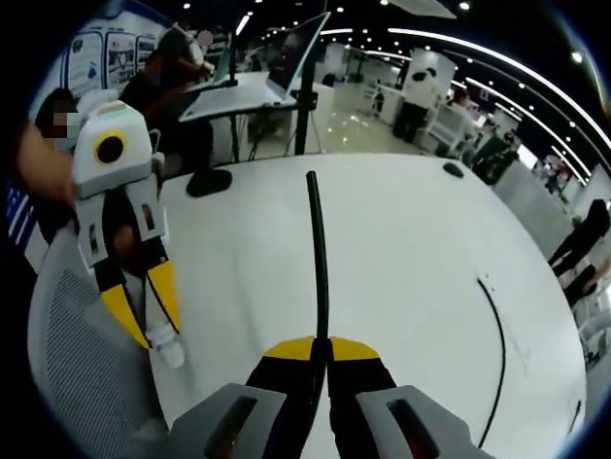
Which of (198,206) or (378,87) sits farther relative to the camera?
(378,87)

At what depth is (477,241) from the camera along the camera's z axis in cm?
38.2

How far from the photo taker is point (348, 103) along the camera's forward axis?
3.80 meters

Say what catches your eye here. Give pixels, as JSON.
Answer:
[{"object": "cable", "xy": [318, 248]}]

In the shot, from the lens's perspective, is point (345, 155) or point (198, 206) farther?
point (345, 155)

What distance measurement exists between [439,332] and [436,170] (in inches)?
23.50

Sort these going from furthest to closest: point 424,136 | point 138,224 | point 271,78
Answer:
point 424,136 → point 271,78 → point 138,224

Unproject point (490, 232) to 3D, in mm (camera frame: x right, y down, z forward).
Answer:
(536, 3, 420)

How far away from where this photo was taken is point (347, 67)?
415.9 cm

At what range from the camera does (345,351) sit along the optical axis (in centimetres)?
8.1

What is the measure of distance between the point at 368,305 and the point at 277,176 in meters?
0.32

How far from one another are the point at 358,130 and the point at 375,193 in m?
2.91

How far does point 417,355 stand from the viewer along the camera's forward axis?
208 millimetres

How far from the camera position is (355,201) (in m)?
0.41

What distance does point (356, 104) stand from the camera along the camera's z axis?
12.425 ft

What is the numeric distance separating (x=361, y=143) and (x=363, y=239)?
2.57 metres

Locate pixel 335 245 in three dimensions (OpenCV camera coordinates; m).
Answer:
(0.048, 0.026, 0.325)

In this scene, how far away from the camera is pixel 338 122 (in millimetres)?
3065
